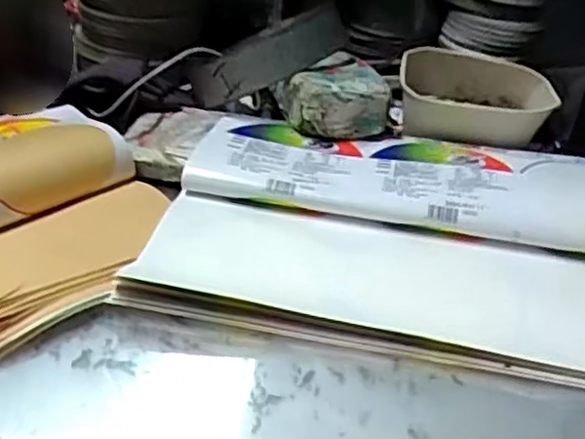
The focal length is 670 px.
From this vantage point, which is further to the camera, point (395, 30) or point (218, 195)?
point (395, 30)

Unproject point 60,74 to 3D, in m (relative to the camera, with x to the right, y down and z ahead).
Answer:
(-0.281, -0.176, 0.834)

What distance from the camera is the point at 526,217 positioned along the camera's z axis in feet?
2.089

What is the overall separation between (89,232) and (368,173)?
0.271m

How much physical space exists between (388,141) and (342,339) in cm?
29.4

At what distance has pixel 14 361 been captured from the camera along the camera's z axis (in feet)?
1.544

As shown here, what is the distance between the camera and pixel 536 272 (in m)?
0.622

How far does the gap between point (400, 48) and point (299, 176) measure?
1.081ft

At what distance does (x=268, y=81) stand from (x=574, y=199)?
0.335 m

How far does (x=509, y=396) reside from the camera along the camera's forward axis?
47.7 centimetres

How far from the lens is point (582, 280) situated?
0.619 metres

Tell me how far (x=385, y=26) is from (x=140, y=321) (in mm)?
540

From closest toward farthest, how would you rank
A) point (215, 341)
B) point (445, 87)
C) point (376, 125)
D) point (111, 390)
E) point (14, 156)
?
point (111, 390) → point (215, 341) → point (14, 156) → point (376, 125) → point (445, 87)

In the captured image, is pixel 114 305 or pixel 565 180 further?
pixel 565 180

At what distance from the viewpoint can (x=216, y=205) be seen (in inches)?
25.85

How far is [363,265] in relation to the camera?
619 mm

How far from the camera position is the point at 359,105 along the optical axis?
705 mm

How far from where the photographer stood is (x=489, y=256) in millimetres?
626

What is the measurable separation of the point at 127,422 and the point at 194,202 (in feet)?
0.852

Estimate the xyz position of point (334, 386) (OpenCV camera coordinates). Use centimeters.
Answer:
(3.0, 11.7, 47.1)

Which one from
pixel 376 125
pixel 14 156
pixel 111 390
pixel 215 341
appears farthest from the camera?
pixel 376 125

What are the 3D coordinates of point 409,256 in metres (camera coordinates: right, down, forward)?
(0.110, 0.034, 0.625)
